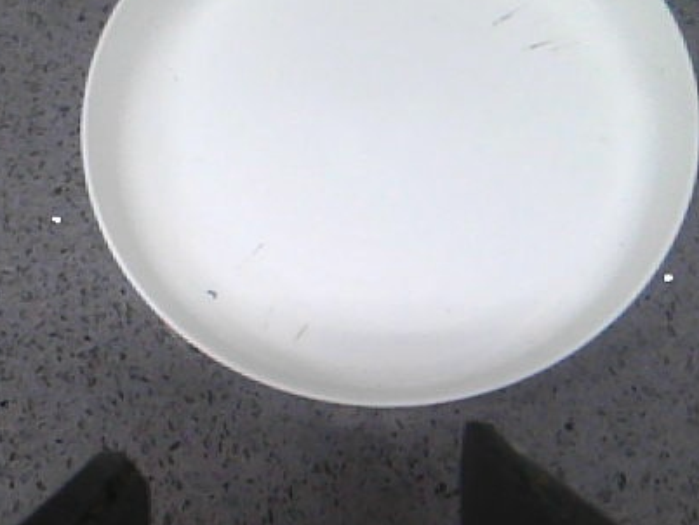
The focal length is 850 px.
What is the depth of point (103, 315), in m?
0.26
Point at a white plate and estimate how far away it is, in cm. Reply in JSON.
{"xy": [392, 155], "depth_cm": 27.0}
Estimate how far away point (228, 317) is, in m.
0.25
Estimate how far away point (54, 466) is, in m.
0.25
